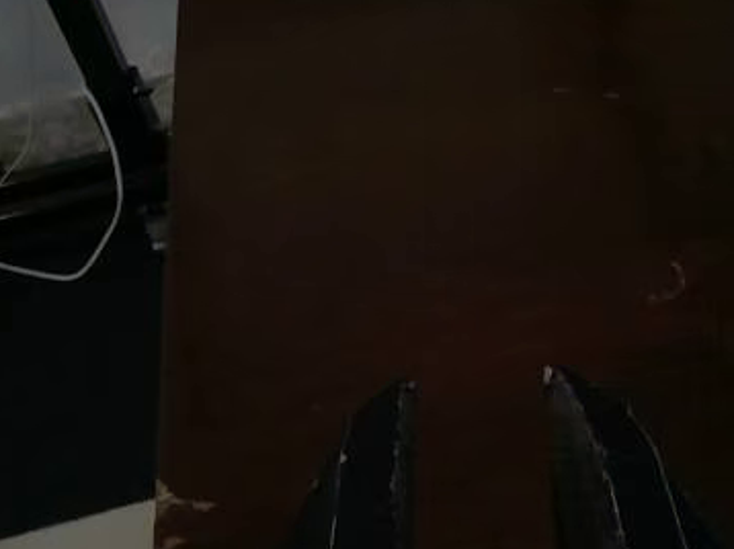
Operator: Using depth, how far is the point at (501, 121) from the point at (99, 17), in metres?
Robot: ~0.902 m
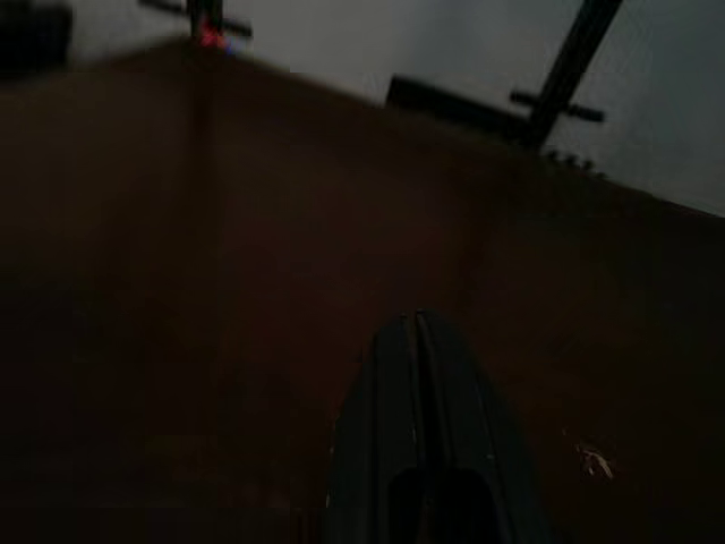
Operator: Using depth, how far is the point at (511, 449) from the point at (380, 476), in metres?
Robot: ~0.022 m
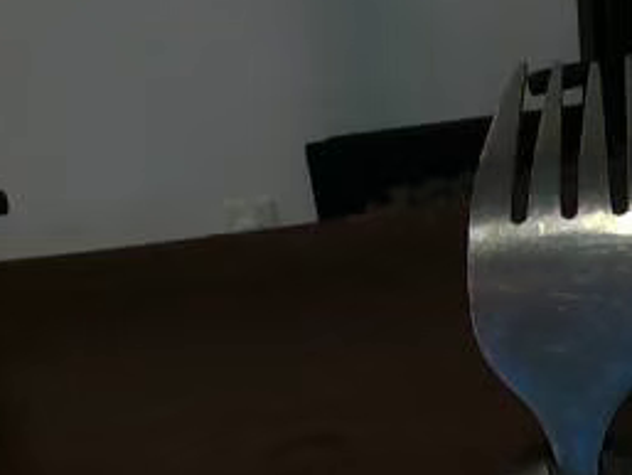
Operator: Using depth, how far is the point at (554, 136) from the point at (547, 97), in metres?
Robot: ~0.010 m
